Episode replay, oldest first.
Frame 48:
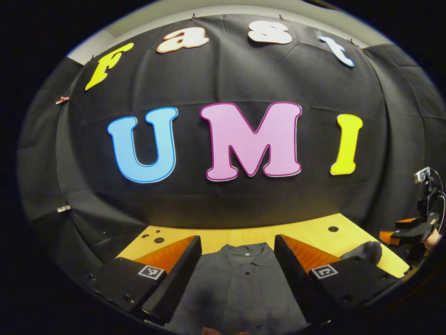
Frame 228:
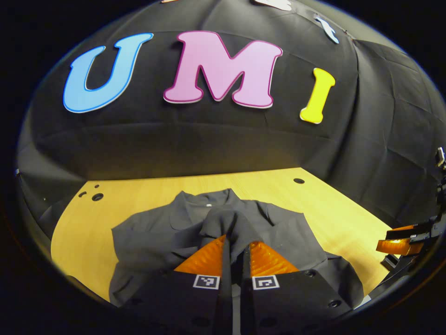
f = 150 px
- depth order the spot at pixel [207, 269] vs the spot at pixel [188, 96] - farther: the spot at pixel [188, 96]
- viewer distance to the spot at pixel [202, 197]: 18 inches
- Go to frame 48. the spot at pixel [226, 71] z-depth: 17 inches
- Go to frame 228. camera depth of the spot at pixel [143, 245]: 10 inches
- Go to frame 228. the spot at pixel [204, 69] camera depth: 13 inches
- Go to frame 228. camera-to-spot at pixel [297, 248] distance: 10 inches
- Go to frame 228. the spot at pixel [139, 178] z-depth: 21 inches
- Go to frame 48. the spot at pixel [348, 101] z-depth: 16 inches
